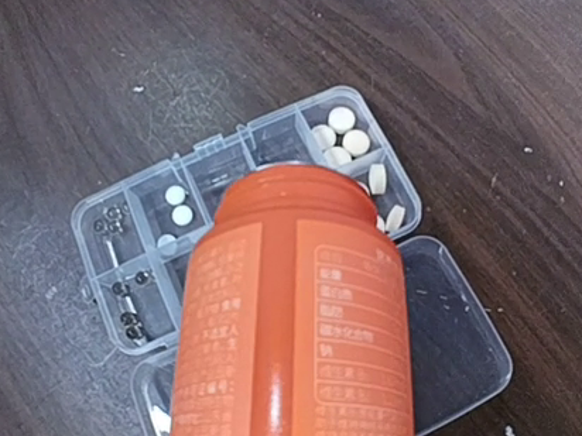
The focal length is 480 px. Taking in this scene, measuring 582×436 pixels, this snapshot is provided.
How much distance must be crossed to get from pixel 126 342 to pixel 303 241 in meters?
0.120

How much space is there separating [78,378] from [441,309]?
0.151 metres

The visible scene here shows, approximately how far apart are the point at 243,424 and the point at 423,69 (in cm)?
18.5

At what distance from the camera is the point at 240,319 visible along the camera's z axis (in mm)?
84

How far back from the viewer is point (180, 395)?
0.279 ft

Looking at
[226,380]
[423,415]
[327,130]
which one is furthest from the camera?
[327,130]

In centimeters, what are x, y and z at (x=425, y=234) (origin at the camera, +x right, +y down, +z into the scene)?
(5.5, 0.7, 19.0)

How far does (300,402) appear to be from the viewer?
74 mm

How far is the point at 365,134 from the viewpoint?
7.72 inches

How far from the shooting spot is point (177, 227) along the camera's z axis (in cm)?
18.6

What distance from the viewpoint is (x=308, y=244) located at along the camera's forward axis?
0.296 ft

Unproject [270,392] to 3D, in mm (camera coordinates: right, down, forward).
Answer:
(-3, 29, 75)

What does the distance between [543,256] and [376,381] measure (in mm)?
142

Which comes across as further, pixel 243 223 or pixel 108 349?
pixel 108 349

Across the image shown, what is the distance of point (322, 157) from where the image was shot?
0.188 m

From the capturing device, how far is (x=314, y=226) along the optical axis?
3.65 inches

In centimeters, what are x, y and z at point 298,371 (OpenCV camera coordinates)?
(0.1, 2.5, 7.6)

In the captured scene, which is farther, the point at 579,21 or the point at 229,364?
the point at 579,21

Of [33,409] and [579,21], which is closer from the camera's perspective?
[33,409]

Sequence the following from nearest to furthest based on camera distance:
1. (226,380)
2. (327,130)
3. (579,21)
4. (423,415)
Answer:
(226,380) → (423,415) → (327,130) → (579,21)

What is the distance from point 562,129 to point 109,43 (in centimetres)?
22.7

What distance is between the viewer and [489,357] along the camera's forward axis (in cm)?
17.6

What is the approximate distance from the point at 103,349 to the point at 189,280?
0.105 meters
